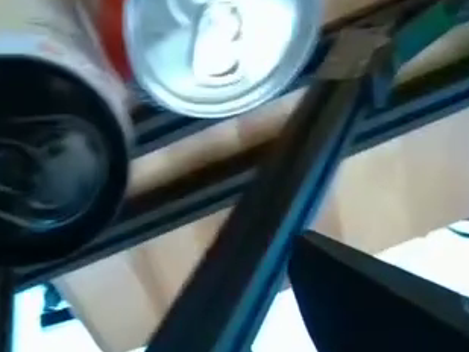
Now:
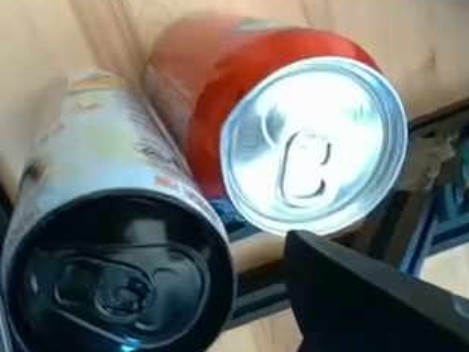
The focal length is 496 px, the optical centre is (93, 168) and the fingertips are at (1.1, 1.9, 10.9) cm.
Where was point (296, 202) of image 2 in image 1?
[209, 81]
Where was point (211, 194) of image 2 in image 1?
[126, 78]
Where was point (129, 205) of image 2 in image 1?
[13, 74]
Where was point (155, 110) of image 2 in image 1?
[81, 4]
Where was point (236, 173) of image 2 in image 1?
[144, 52]
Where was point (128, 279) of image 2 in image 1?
[18, 156]
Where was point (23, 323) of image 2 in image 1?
out of view
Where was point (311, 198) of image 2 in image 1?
[225, 76]
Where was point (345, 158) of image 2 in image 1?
[257, 31]
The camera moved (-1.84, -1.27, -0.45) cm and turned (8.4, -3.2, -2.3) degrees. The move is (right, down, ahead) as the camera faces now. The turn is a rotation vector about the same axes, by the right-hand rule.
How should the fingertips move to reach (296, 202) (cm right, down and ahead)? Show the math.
Same point in image 1: (209, 81)
Lens distortion: small
With the camera's turn undone = (209, 81) rotated by (-8.4, 3.2, 2.3) degrees = (239, 159)
Parallax in x = 239 - 296 = -57 px
Pixels from centre = 239 - 93 = 146 px
Depth = (focal length * move right - pixels from centre * move ahead) / parallax = (496 * (-1.84) - 146 * (-0.45)) / (-57) = (-912.64 - (-65.7)) / (-57) = -846.94 / (-57) = 14.9 cm
Right of the camera = (x - centre x) * depth / focal length = (296 - 93) * 14.9 / 496 = 6.1 cm
Down from the camera = (y - centre y) * depth / focal length = (202 - 168) * 14.9 / 496 = 1.0 cm
Offset = (right, down, depth) - fingertips = (6.1, 1.0, 14.9) - (1.1, 1.9, 10.9) = (5.0, -0.9, 4.0) cm
Would closing now pinch that exact spot? no
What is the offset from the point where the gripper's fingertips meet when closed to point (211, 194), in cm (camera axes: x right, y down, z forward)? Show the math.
Same point in image 1: (126, 78)
Lens distortion: small
With the camera's turn undone = (126, 78) rotated by (-8.4, 3.2, 2.3) degrees = (155, 153)
Parallax in x = 155 - 211 = -56 px
Pixels from centre = 155 - 93 = 62 px
Depth = (focal length * move right - pixels from centre * move ahead) / parallax = (496 * (-1.84) - 62 * (-0.45)) / (-56) = (-912.64 - (-27.9)) / (-56) = -884.74 / (-56) = 15.8 cm
Right of the camera = (x - centre x) * depth / focal length = (211 - 93) * 15.8 / 496 = 3.8 cm
Down from the camera = (y - centre y) * depth / focal length = (194 - 168) * 15.8 / 496 = 0.8 cm
Offset = (right, down, depth) - fingertips = (3.8, 0.8, 15.8) - (1.1, 1.9, 10.9) = (2.7, -1.1, 4.9) cm
Would closing now pinch that exact spot? no
